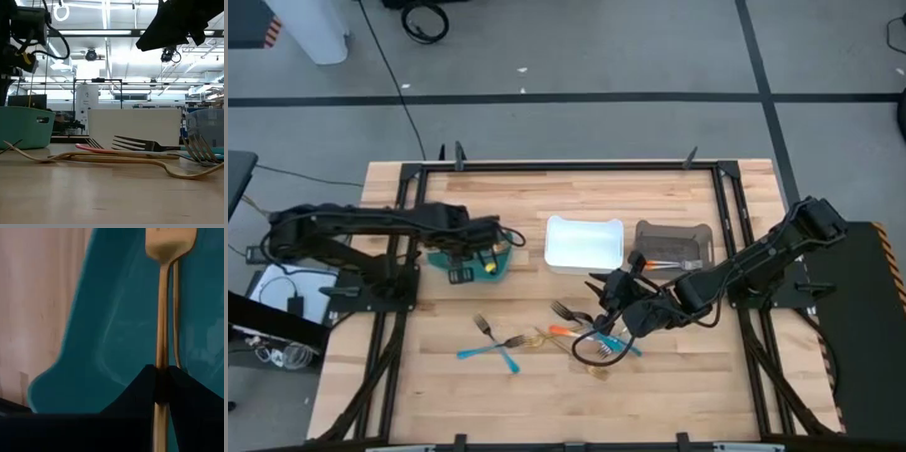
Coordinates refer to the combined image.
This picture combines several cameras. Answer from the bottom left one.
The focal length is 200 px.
Q1. How far is the point at (42, 281) from me, looking through this camera?
A1. Approximately 8.6 inches.

Q2. Estimate depth: the point at (2, 259).
A2. The depth is 9.1 inches.

Q3. So how far is the point at (42, 281) from the point at (105, 272)?
A3. It's about 3.3 inches.

